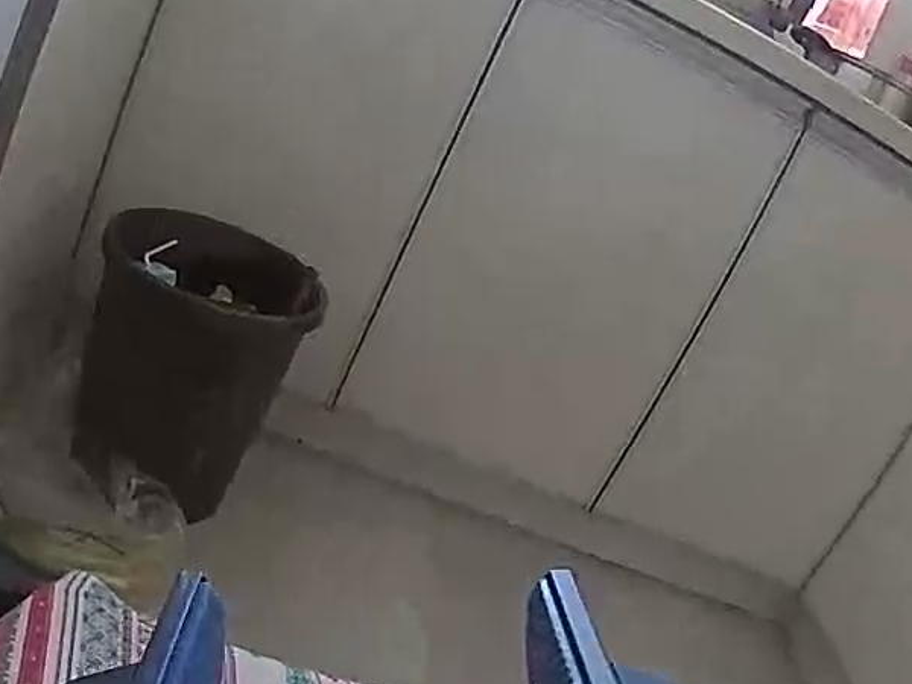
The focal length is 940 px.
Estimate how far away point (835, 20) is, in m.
1.56
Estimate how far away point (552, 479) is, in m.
1.32
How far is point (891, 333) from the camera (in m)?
1.20
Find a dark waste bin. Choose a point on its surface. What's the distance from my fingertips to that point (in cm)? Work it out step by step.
Where the fingertips would meet: at (383, 613), depth ≈ 13.1 cm
Dark waste bin: at (177, 368), depth ≈ 94.9 cm
Forward = object depth − fingertip depth = 94.9 − 13.1 = 81.8 cm
Right of the fingertips ≈ -21.3 cm
Down from the fingertips ≈ -3.6 cm
Total distance = √(forward² + right² + down²) = √(81.8² + (-21.3)² + (-3.6)²) = 84.6 cm
